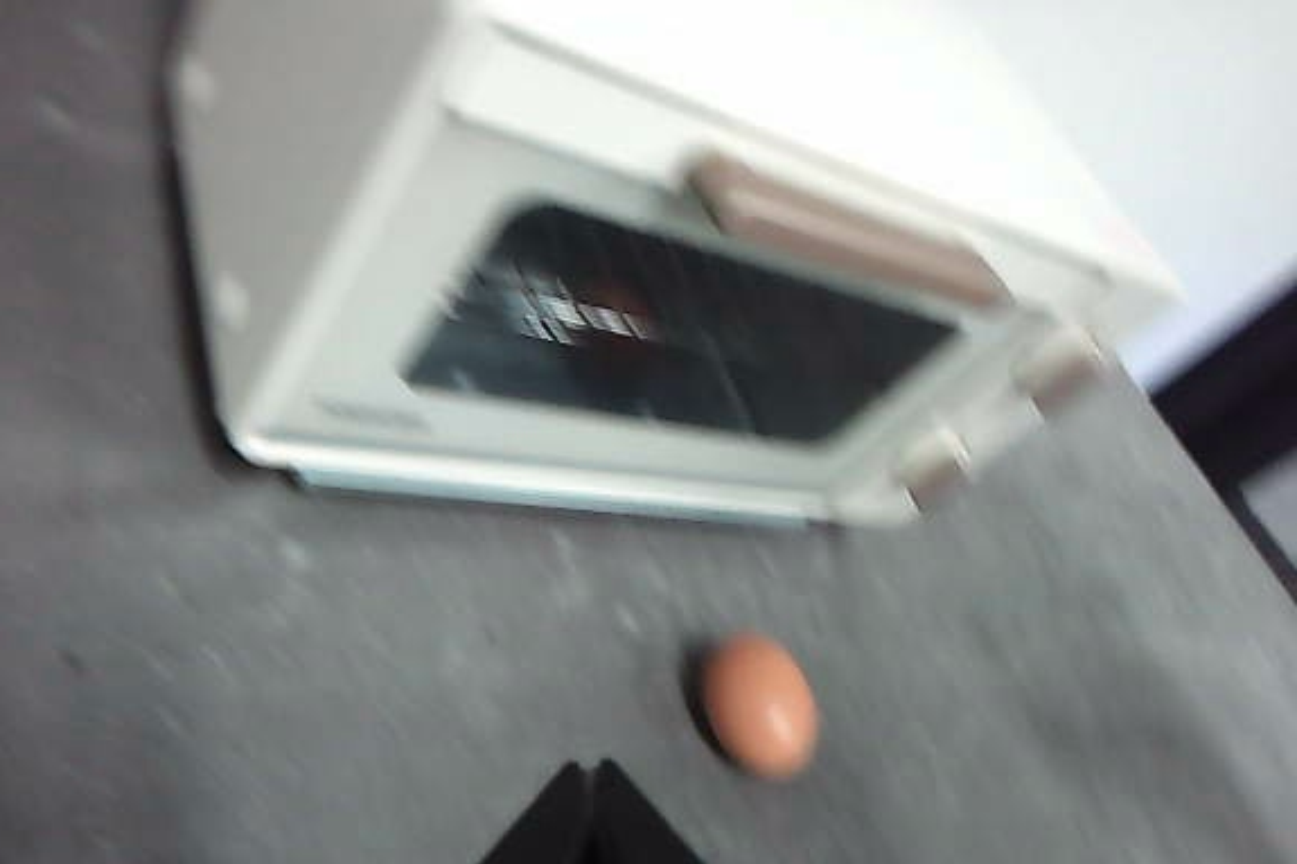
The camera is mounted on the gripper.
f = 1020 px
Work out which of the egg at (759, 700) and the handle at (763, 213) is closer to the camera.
handle
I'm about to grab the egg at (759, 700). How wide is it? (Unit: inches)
1.8
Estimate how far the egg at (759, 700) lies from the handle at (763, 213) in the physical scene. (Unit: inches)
8.2
